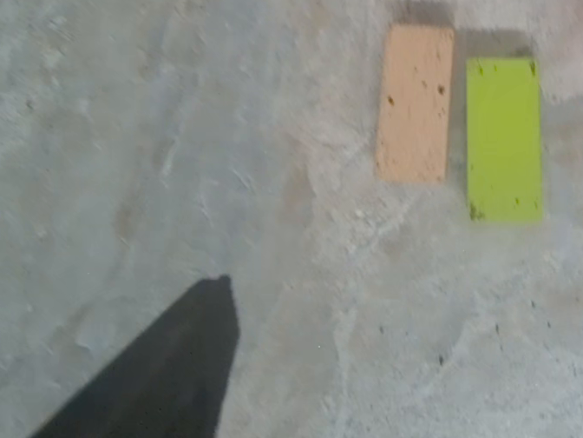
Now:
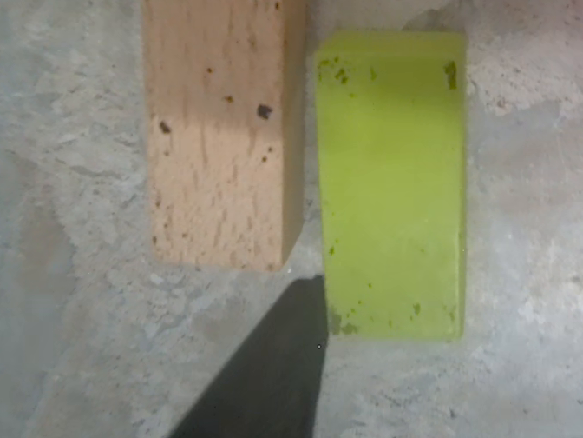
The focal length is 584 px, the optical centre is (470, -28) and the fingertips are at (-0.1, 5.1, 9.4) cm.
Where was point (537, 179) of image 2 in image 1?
[575, 141]
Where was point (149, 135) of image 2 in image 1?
[381, 106]
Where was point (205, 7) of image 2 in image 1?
[416, 38]
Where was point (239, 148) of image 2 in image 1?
[427, 110]
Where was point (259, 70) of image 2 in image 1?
[440, 69]
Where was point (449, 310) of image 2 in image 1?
[535, 200]
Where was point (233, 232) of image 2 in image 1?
[421, 159]
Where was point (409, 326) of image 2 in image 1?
[513, 213]
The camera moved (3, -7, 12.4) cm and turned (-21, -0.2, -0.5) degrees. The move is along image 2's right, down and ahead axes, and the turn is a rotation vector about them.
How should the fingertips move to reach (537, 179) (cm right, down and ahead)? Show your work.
Same point in image 1: (575, 141)
Lens distortion: small
Corrected for the turn = (575, 141) rotated by (21, 0.2, 0.5) degrees = (573, -77)
Shift in y = -77 - 179 = -256 px
Pixels from centre = -77 - (-28) = -49 px
Depth = (focal length × move down - pixels from centre × move ahead) / shift = (584 × (-7) - (-49) × 12.4) / (-256) = (-4088 - (-607.6)) / (-256) = -3480.4 / (-256) = 13.6 cm
Right of the camera ≈ 1.6 cm
Down from the camera ≈ 4.5 cm
From the fingertips = (right, down, depth) - fingertips = (1.6, 4.5, 13.6) - (-0.1, 5.1, 9.4) = (1.7, -0.6, 4.2) cm
Between the fingers? no
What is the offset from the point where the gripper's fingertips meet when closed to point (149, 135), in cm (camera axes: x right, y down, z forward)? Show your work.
Same point in image 1: (381, 106)
Lens distortion: small
Corrected for the turn = (381, 106) rotated by (21, 0.2, 0.5) degrees = (384, -112)
Shift in y = -112 - 135 = -247 px
Pixels from centre = -112 - (-28) = -84 px
Depth = (focal length × move down - pixels from centre × move ahead) / shift = (584 × (-7) - (-84) × 12.4) / (-247) = (-4088 - (-1041.6)) / (-247) = -3046.4 / (-247) = 12.3 cm
Right of the camera ≈ -6.7 cm
Down from the camera ≈ 3.2 cm
From the fingertips = (right, down, depth) - fingertips = (-6.7, 3.2, 12.3) - (-0.1, 5.1, 9.4) = (-6.6, -1.9, 2.9) cm
Between the fingers? no
